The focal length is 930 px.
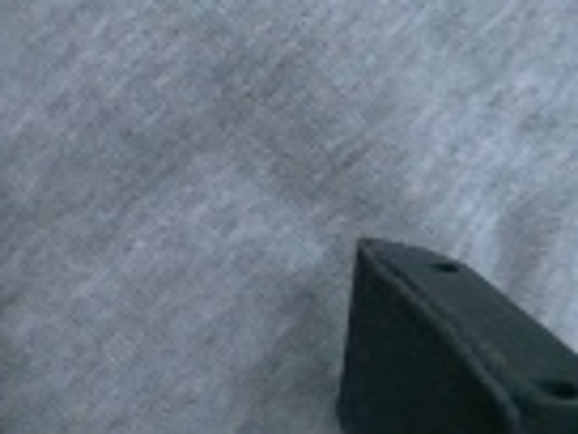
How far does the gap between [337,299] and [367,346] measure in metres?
0.01

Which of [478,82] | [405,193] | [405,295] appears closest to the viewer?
[405,295]

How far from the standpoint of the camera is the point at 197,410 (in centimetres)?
9.3

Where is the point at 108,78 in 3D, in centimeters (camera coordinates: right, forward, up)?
(-2.3, 11.8, 1.8)

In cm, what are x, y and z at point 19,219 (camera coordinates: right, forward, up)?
(-2.9, 9.8, 0.0)

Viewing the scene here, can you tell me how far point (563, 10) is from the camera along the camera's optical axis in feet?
0.45

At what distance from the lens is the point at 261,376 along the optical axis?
0.317ft

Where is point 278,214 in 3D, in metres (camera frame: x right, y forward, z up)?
(-0.002, 0.104, 0.000)

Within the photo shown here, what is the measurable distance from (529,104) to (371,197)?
0.04 metres

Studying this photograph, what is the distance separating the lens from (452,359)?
0.08 meters

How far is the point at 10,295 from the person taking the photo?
95 mm

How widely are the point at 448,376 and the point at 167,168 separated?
42mm

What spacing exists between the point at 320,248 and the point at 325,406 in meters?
0.02

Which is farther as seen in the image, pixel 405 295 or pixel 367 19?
pixel 367 19

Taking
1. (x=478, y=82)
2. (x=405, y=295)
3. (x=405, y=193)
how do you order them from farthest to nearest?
(x=478, y=82)
(x=405, y=193)
(x=405, y=295)

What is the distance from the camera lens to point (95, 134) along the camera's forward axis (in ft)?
0.36

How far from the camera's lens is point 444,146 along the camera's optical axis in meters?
0.11

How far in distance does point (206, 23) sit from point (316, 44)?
0.047ft

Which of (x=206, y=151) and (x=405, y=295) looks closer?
(x=405, y=295)

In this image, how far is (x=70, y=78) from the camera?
11.7cm

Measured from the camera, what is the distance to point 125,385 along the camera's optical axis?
93mm
